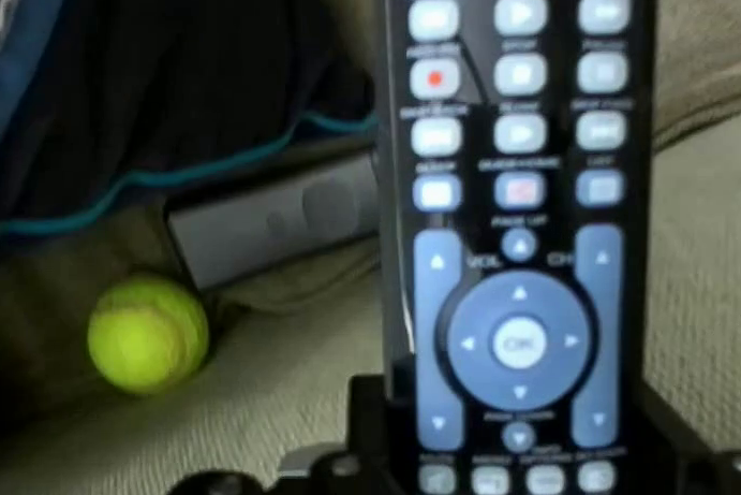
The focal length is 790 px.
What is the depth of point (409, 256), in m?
0.141
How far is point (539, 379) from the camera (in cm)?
14.2
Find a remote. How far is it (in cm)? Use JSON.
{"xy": [520, 251], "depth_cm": 13.8}
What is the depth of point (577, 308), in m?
0.139
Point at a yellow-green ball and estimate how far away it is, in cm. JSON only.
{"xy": [148, 334], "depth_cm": 40.8}
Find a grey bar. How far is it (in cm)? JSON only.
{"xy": [267, 217], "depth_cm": 41.1}
